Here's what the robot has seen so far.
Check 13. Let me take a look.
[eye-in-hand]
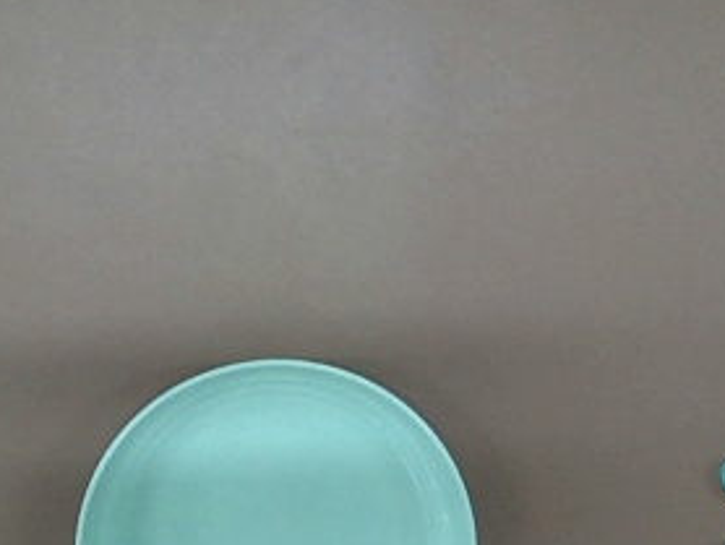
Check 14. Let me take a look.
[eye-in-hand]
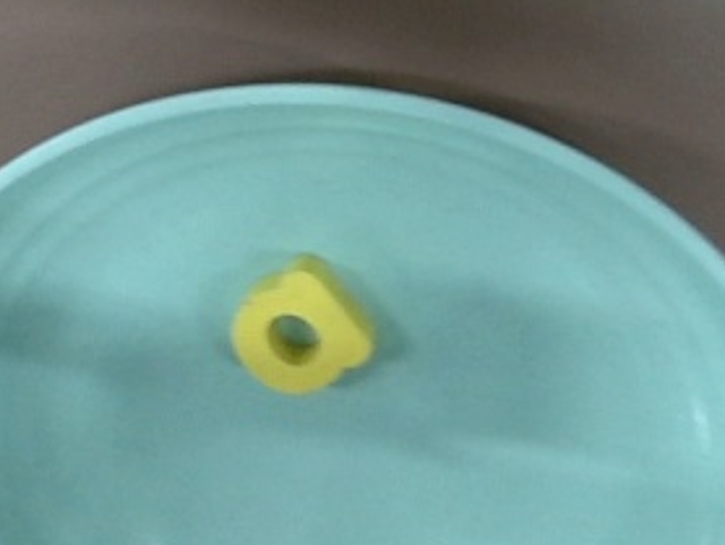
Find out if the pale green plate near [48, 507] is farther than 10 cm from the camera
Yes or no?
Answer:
Yes.
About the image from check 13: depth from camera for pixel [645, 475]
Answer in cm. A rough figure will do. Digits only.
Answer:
54
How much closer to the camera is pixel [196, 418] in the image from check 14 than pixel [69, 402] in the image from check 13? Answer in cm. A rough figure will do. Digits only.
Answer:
29
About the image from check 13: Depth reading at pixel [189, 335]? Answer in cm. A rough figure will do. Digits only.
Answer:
51
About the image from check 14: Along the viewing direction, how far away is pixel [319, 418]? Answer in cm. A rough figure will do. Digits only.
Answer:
22
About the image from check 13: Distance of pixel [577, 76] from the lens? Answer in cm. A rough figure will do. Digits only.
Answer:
53
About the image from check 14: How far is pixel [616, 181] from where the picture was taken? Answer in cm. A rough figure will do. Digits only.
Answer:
17
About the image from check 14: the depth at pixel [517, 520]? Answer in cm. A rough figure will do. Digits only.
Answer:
23
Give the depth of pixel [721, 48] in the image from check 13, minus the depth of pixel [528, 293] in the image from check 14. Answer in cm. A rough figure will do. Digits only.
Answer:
33
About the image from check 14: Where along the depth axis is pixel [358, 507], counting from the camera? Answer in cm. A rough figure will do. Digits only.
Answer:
23
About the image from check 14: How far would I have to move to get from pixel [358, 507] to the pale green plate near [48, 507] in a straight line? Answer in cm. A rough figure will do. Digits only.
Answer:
7
